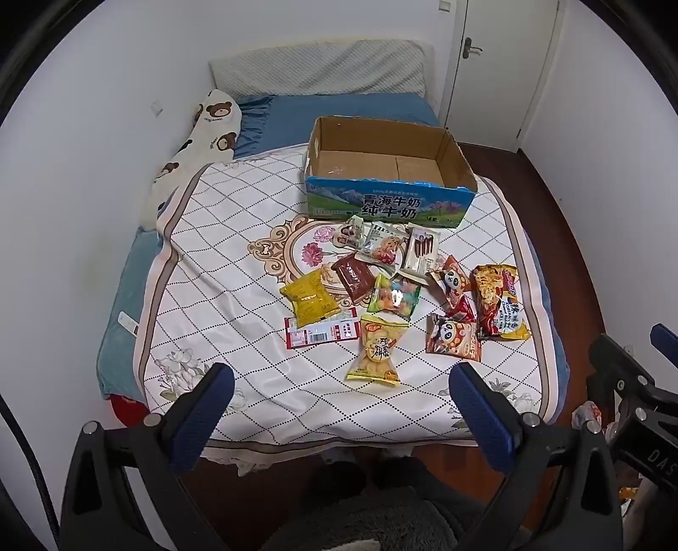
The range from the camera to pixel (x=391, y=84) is 0.691m.
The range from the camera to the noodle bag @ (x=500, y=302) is 0.282m.
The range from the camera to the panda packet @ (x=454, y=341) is 0.285m.
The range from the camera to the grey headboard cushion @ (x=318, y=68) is 0.635m.
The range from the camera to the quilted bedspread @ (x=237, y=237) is 0.309m.
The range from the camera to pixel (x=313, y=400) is 0.259m.
